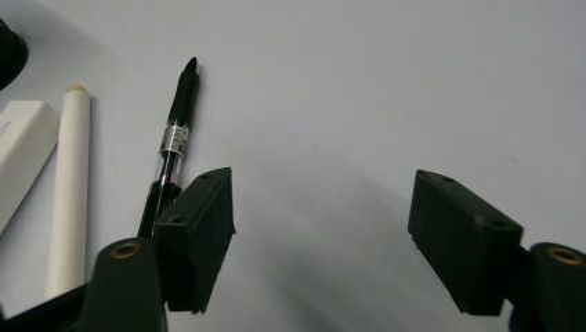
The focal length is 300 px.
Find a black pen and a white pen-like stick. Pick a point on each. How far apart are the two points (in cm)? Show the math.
Black pen: pixel (165, 190), depth ≈ 13.4 cm
White pen-like stick: pixel (65, 267), depth ≈ 11.7 cm
Gap across the image ≈ 4.3 cm
Depth gap = 13.4 - 11.7 = 1.7 cm
Straight-line distance = √(gap across the image² + depth gap²) = √(4.3² + 1.7²) = 4.6 cm
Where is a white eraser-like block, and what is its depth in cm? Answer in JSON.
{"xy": [29, 121], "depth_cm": 14.5}
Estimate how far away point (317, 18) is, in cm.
21.4
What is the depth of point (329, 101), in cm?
17.2
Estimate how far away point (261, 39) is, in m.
0.203
